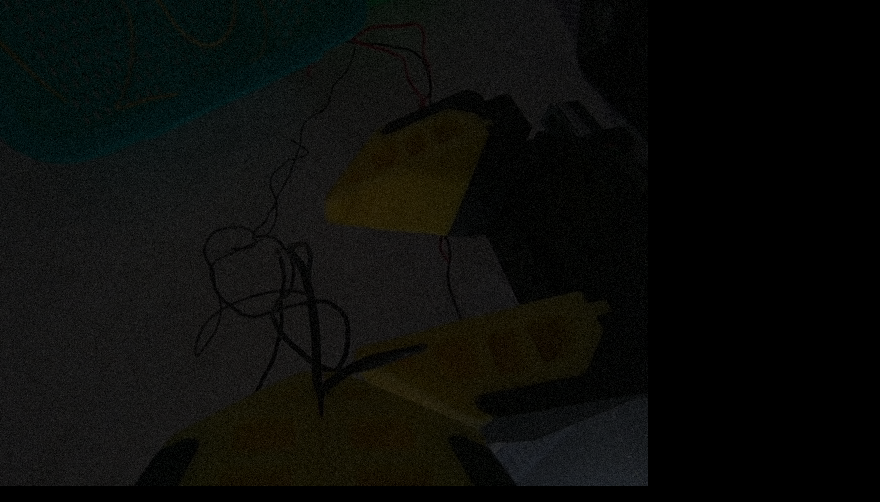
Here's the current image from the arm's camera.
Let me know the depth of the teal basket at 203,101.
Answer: ~9.6 inches.
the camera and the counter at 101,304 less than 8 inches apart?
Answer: No.
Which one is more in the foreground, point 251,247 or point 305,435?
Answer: Point 305,435.
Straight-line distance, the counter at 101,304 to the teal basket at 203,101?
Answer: ~6.8 inches.
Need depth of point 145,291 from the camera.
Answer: ~12.3 inches.
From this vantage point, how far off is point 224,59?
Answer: ~14.1 inches.
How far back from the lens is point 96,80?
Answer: ~12.5 inches.
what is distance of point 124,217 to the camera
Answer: ~12.4 inches.
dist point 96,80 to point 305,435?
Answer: ~13.8 inches.
